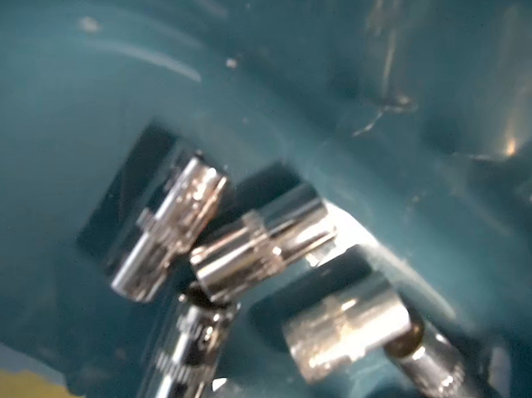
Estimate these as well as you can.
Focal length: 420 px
- Looking at this photo, what's the depth of the long chromed socket at <360, 316>, in centimeters? Roughly is fine.
= 9
